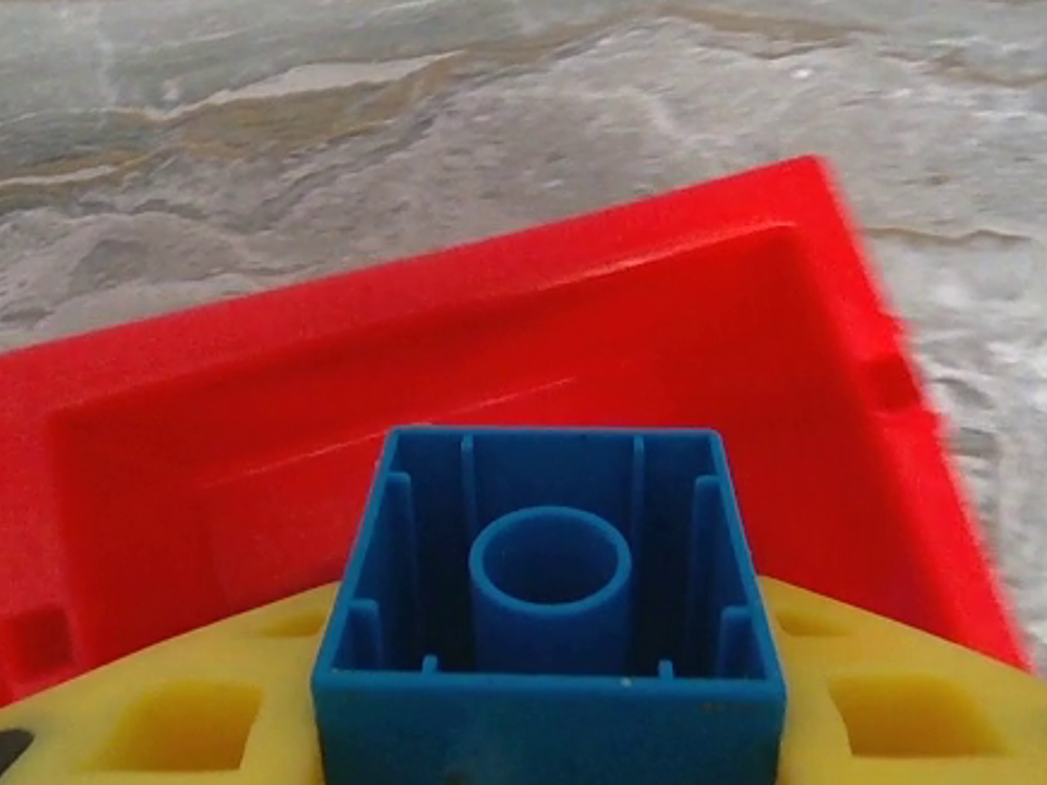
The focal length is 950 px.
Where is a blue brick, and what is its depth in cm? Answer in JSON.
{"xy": [551, 714], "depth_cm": 6.5}
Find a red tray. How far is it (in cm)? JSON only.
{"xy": [471, 354], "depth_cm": 14.1}
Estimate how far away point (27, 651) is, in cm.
10.5
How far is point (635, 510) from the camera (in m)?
0.089
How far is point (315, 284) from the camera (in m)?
0.123
